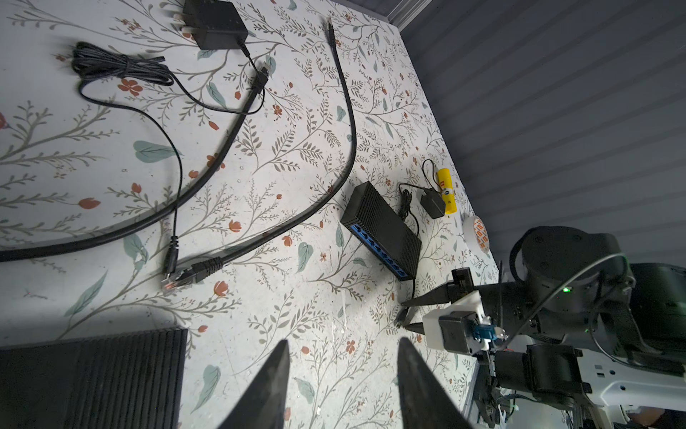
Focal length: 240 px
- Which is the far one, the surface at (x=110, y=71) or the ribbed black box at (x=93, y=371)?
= surface at (x=110, y=71)
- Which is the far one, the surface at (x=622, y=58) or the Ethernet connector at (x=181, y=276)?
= surface at (x=622, y=58)
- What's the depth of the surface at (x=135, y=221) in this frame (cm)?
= 18.0
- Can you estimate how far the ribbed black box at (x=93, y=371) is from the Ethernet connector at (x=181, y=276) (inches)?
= 2.5
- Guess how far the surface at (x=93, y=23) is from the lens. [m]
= 0.194
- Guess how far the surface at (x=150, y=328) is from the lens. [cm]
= 17.1
